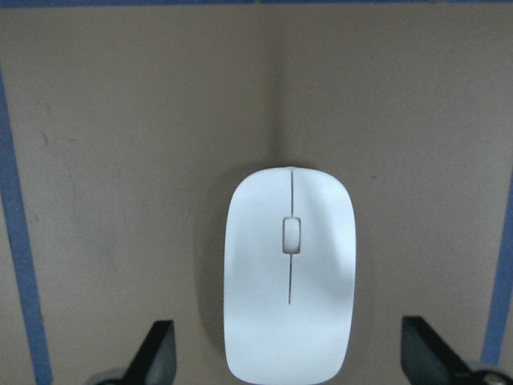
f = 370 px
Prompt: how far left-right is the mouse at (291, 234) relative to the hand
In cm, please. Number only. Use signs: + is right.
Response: 0.3

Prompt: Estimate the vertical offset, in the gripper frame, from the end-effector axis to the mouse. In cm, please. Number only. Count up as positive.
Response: 3.8

